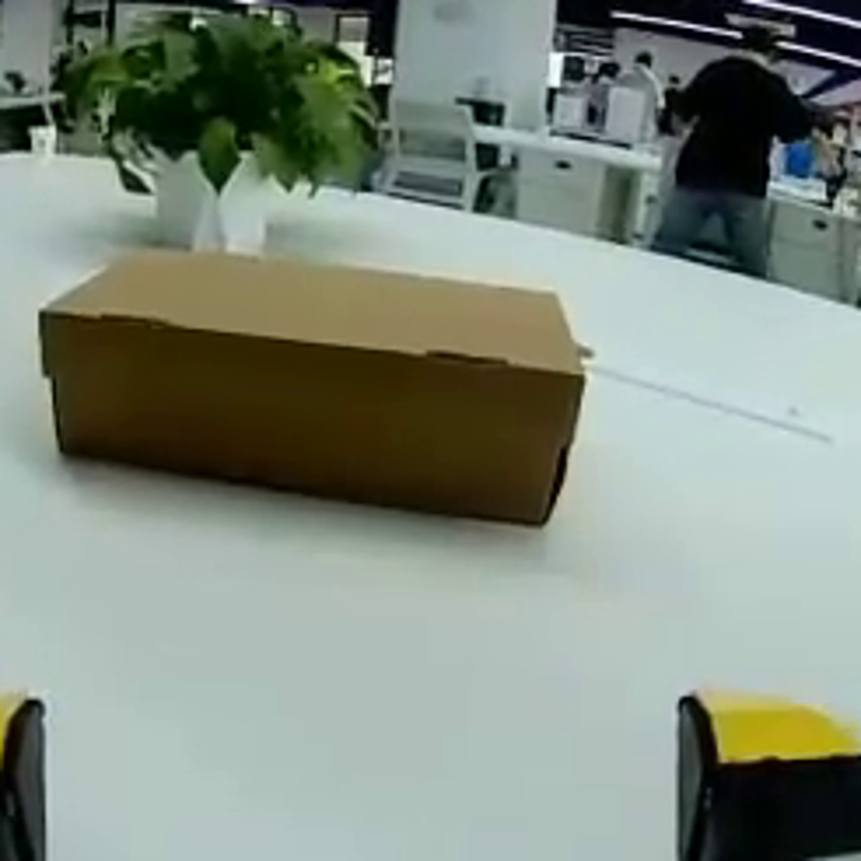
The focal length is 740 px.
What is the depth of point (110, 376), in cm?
39.9
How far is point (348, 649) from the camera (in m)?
0.30
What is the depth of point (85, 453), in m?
0.43
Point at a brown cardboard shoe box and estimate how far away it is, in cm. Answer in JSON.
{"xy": [411, 393], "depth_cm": 37.3}
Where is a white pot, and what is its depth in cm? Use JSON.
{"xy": [201, 218], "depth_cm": 85.3}
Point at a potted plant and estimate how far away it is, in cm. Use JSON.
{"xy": [225, 113], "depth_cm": 76.8}
